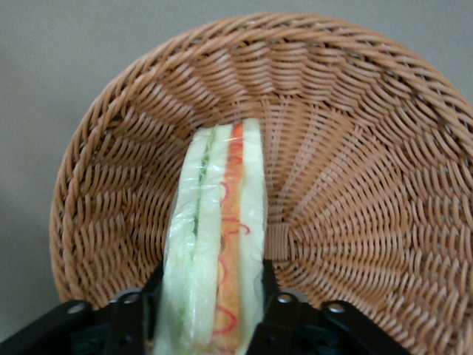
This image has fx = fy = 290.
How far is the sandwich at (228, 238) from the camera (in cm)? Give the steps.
Physical size ≈ 4.9 cm
Endpoints: (168, 232), (264, 243)
Size in pixels = √((264 − 168)² + (243 − 232)²) = 97 px
Depth = focal length × physical size / size in pixels = 290 × 4.9 / 97 = 14.6 cm
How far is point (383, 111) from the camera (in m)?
0.187
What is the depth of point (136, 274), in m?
0.234
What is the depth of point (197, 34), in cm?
15.9
